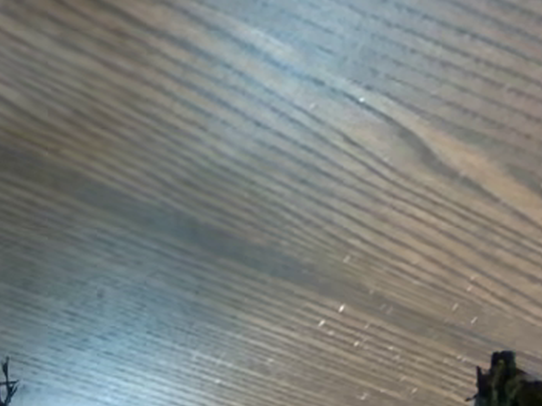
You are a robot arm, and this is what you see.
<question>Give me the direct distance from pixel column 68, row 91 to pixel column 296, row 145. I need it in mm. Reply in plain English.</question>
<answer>Straight-line distance, pixel column 68, row 91 to pixel column 296, row 145: 85 mm.</answer>
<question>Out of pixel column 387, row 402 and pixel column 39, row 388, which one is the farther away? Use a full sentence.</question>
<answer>Measured from the camera, the farther of pixel column 387, row 402 and pixel column 39, row 388 is pixel column 387, row 402.</answer>
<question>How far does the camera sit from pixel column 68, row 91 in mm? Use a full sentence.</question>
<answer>From the viewpoint of this photo, pixel column 68, row 91 is 171 mm away.</answer>
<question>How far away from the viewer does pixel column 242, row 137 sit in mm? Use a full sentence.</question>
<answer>The distance between the lens and pixel column 242, row 137 is 188 mm.</answer>
